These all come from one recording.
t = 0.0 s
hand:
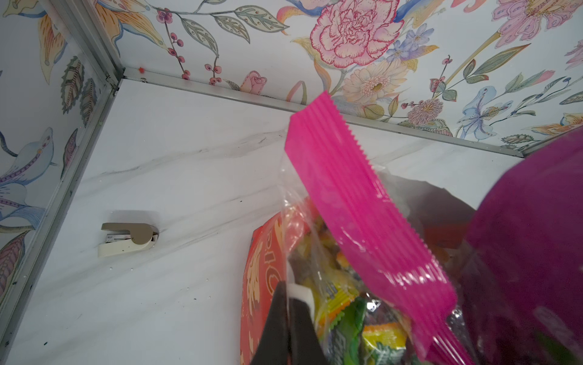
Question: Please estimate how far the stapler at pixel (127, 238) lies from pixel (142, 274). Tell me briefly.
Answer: ~5.1 centimetres

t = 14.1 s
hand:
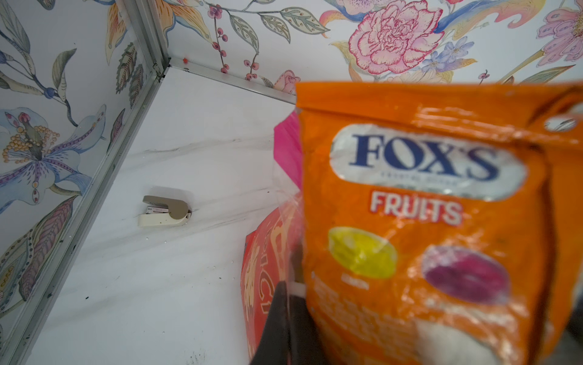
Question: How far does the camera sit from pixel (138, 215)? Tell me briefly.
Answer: 30.4 centimetres.

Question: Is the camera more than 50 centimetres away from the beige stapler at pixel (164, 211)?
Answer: no

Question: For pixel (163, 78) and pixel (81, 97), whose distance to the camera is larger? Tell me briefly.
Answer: It would be pixel (163, 78).

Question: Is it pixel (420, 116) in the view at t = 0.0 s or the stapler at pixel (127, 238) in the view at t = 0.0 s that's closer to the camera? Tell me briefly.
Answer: I'd say the stapler at pixel (127, 238) in the view at t = 0.0 s.

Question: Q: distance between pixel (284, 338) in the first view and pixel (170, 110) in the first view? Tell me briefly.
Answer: It's about 42.5 centimetres.

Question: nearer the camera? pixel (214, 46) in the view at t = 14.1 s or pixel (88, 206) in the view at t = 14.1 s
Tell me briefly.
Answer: It's pixel (88, 206) in the view at t = 14.1 s.

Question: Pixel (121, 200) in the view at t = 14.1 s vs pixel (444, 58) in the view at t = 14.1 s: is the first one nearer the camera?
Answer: yes

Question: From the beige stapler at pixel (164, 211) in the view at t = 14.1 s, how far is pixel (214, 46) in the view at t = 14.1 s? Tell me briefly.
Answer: roughly 31.8 centimetres

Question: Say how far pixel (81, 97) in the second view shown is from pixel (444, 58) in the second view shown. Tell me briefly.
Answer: About 62.0 centimetres.

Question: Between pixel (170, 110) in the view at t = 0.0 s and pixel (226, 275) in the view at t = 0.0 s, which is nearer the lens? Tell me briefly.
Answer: Pixel (226, 275) in the view at t = 0.0 s is in front.

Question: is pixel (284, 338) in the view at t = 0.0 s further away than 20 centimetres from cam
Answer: no

